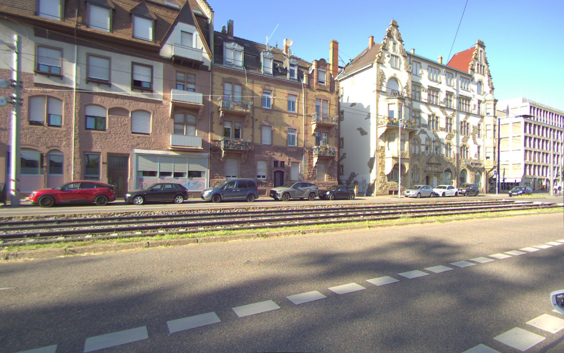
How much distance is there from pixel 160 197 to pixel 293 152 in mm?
14881

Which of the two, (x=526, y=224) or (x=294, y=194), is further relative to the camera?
(x=294, y=194)

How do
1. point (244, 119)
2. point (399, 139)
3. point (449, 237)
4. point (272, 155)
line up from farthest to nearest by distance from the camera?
point (399, 139) > point (272, 155) > point (244, 119) > point (449, 237)

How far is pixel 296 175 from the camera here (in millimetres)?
30780

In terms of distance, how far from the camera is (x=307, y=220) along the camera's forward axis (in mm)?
11318

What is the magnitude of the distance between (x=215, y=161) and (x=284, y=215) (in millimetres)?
15913

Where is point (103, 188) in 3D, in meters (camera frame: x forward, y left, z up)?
(18.09, 11.32, -0.57)

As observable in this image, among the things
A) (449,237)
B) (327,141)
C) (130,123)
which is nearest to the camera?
(449,237)

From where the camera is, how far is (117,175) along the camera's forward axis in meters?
22.4

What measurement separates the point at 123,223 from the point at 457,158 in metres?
48.5

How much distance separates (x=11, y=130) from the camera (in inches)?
662

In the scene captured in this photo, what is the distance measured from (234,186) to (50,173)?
1291 cm

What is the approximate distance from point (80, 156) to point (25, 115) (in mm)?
4034

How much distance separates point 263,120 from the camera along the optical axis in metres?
28.7

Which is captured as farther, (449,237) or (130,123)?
(130,123)

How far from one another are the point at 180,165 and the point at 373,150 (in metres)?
23.1

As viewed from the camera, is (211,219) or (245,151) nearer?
(211,219)

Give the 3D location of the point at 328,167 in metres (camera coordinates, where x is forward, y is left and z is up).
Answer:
(32.43, -4.95, 1.23)

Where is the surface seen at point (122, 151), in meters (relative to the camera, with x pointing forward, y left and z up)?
(22.66, 12.64, 2.00)

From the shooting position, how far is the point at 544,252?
20.7ft

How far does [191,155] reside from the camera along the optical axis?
25063 millimetres

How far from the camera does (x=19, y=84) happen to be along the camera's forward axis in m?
17.0

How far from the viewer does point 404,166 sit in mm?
37532
